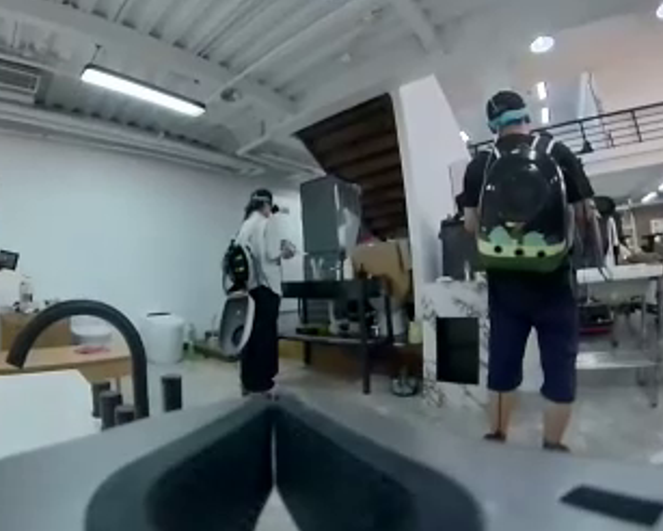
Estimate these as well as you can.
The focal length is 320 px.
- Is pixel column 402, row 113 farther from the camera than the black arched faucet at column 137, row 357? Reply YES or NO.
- YES.
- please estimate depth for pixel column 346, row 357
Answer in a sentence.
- I'd say 2.99 m.
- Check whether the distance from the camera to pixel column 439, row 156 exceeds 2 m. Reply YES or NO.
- YES.
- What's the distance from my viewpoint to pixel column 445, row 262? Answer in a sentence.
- The camera is 2.67 m from pixel column 445, row 262.
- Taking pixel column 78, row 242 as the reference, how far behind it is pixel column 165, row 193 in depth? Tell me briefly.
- 0.87 m, approximately.
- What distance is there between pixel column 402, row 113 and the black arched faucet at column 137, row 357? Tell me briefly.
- Close to 3.09 m.
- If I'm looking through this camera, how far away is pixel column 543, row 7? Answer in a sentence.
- I'd say 1.92 m.
